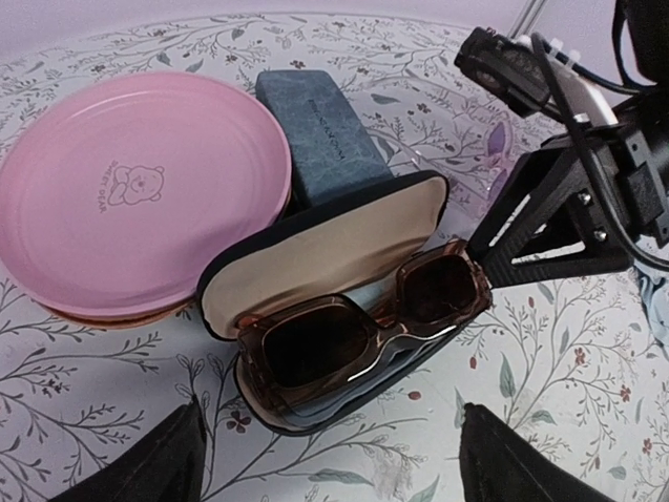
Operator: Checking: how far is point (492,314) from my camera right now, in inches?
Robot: 9.5 in
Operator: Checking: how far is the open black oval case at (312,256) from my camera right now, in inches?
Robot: 7.0 in
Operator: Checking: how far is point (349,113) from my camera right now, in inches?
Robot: 10.3 in
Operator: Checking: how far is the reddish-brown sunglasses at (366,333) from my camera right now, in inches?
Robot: 7.0 in
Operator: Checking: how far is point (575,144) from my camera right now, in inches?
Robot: 5.2 in
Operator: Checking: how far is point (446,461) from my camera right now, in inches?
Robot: 7.1 in
